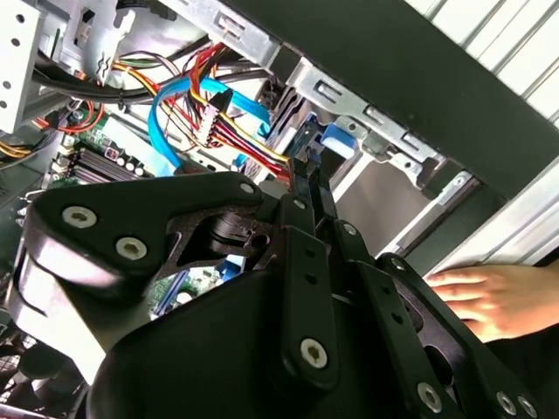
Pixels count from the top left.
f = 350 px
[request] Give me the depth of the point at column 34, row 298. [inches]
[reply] 2.9 in
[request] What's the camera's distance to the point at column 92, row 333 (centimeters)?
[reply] 6.4 cm
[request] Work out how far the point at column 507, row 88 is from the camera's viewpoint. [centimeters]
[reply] 14.0 cm
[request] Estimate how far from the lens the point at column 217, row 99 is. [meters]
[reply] 0.155 m
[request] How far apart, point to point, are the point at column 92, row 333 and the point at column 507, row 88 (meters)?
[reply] 0.166 m
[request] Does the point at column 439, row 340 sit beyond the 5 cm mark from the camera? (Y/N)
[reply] Y
